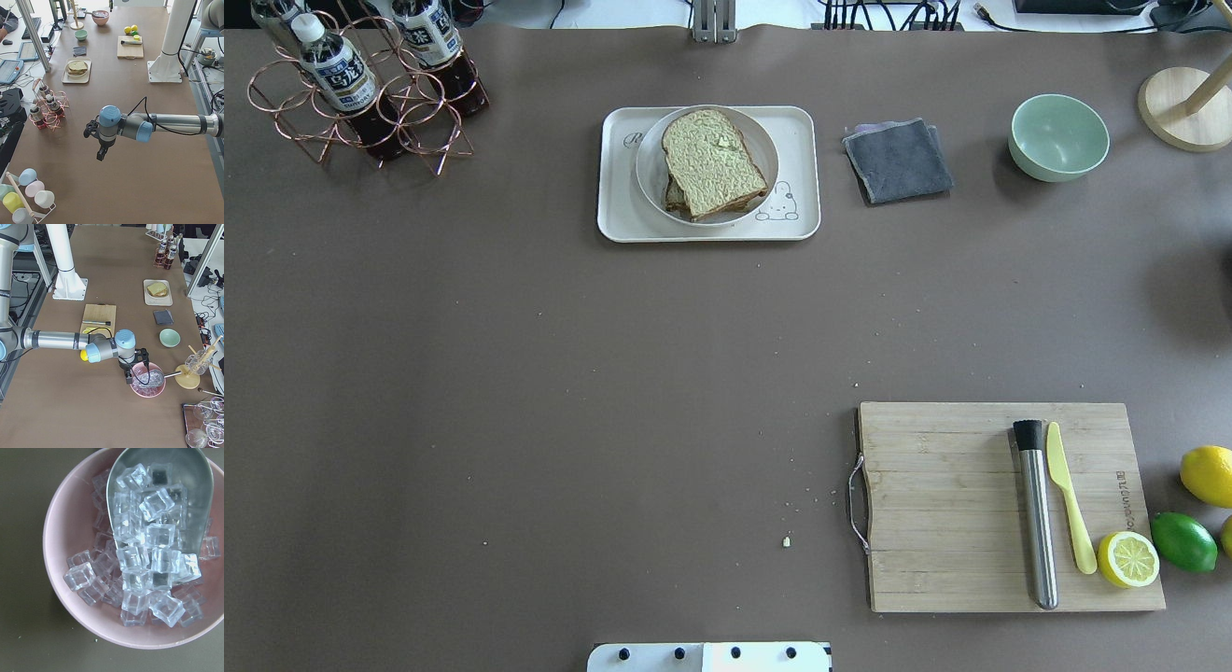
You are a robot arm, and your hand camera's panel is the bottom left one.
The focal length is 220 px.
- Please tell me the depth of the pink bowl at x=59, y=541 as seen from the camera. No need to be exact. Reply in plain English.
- About 22 centimetres from the camera.
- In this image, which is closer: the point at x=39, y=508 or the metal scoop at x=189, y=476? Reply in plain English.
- Looks like the metal scoop at x=189, y=476.
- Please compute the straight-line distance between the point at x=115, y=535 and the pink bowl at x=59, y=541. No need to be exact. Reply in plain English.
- 6 centimetres or so.
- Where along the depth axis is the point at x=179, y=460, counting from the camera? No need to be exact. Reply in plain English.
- It's 21 centimetres away.
